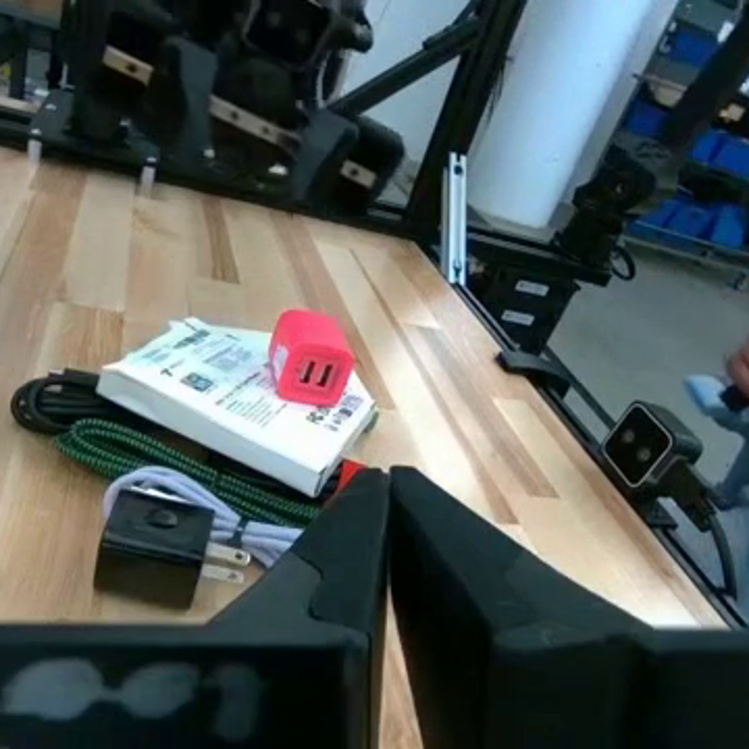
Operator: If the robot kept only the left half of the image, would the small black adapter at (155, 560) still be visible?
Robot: yes
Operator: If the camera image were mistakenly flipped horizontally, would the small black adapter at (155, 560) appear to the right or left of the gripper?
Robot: right
